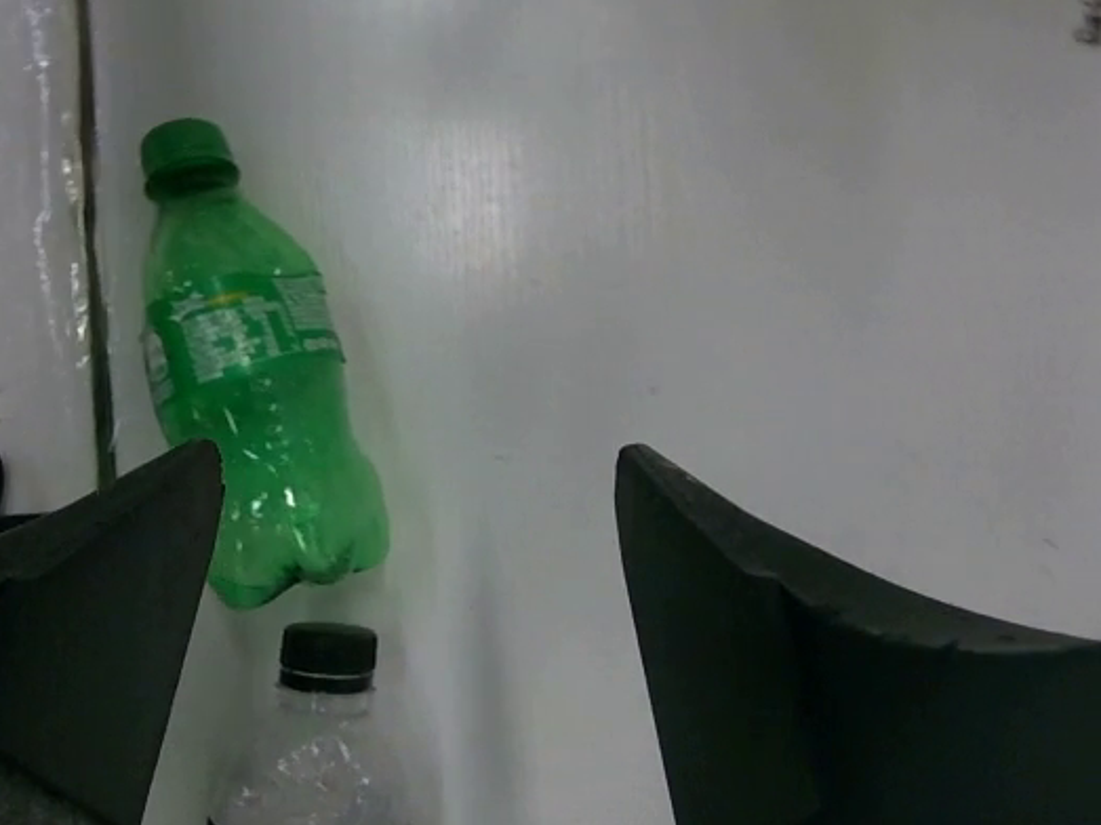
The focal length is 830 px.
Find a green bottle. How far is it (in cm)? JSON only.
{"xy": [243, 350], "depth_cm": 24.2}
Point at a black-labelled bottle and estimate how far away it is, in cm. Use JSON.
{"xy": [312, 794], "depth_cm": 24.7}
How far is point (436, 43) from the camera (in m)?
0.304
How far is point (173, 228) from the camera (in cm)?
26.9
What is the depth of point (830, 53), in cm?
31.2
